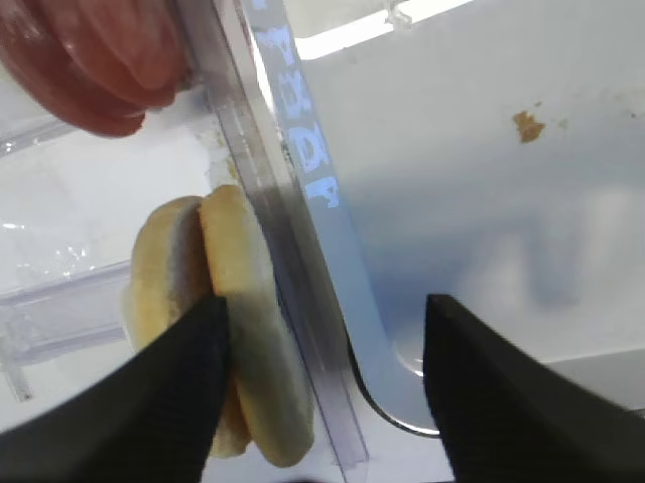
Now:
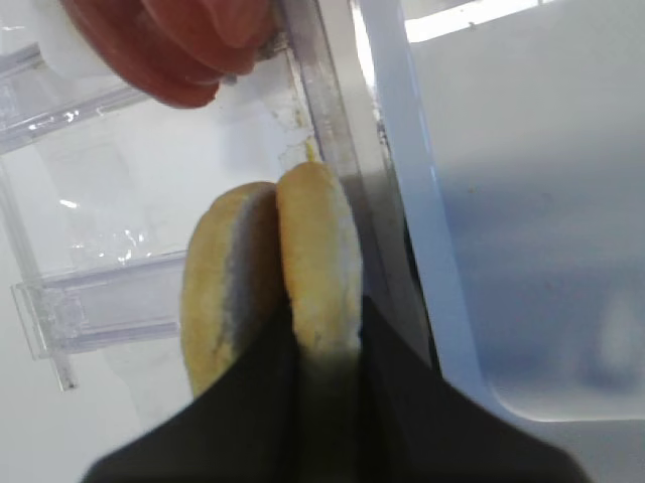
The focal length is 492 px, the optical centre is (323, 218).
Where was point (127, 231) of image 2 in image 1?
[70, 248]
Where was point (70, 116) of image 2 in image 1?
[8, 146]
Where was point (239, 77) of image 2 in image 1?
[163, 108]
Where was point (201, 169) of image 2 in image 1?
[135, 188]
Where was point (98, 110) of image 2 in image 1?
[35, 140]
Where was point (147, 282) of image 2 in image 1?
[92, 293]
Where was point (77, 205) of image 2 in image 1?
[19, 227]
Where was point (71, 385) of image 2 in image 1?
[26, 396]
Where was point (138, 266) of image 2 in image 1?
[83, 278]
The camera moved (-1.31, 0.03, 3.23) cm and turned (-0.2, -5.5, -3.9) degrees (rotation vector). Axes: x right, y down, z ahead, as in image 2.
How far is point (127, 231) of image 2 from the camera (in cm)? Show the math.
In image 1: (70, 248)
Lens distortion: small
Without the rotation = (70, 248) rotated by (0.2, 5.5, 3.9) degrees = (126, 230)
Parallax in x = 126 - 127 = -1 px, too small to triangulate
Depth by eye ≈ 22.1 cm
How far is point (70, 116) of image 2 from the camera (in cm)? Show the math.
In image 1: (8, 146)
Lens distortion: small
Without the rotation = (8, 146) rotated by (0.2, 5.5, 3.9) degrees = (76, 130)
Parallax in y = 130 - 116 = 14 px
Pixels from centre = 130 - 218 = -88 px
Depth = (focal length · move down - pixels from centre · move ahead) / parallax = (492 · 0.03 - (-88) · 3.23) / 14 = (14.76 - (-284.24)) / 14 = 299 / 14 = 21.4 cm
